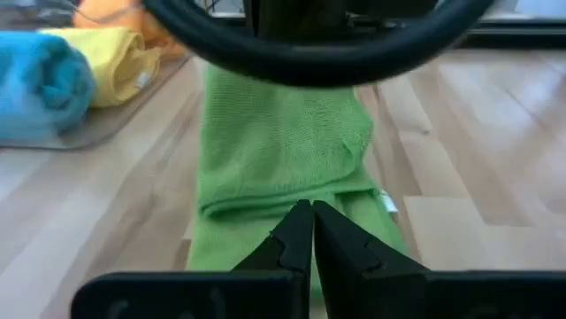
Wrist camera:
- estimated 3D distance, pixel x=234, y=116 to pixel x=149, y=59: 18 centimetres.
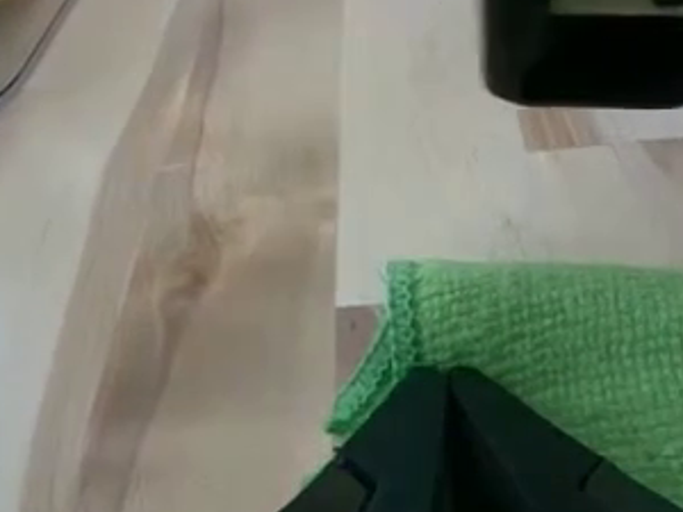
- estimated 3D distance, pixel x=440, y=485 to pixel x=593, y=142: 11 centimetres.
